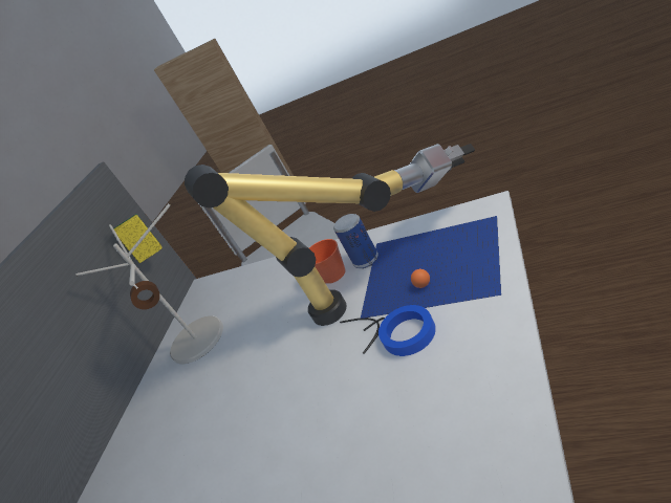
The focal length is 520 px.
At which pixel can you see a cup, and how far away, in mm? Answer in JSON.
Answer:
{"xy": [332, 264], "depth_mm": 1212}

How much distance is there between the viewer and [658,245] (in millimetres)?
2056

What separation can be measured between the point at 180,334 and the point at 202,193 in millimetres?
562

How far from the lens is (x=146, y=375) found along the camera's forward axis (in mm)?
1292

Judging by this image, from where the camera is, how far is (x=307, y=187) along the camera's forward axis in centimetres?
98.7

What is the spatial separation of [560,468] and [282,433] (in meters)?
0.479

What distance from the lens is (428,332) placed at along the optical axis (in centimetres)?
96.1

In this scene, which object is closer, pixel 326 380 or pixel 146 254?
pixel 326 380

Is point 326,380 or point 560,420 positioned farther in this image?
point 560,420

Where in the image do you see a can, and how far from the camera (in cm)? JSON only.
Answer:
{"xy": [355, 241], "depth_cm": 118.5}

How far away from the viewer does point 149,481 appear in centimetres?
101.1

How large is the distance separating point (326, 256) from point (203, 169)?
44.5 cm

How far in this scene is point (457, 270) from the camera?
1.086 metres

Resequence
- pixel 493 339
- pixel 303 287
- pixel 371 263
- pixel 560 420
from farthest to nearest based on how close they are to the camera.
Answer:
pixel 560 420 > pixel 371 263 > pixel 303 287 > pixel 493 339

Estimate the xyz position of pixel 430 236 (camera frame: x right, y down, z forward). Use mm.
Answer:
(223, -36, 1218)

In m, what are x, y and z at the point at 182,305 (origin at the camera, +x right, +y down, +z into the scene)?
(-0.436, 0.154, 1.480)

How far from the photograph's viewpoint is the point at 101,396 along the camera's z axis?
46.01 inches

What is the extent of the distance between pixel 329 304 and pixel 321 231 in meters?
1.249

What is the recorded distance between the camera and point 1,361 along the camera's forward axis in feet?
3.238
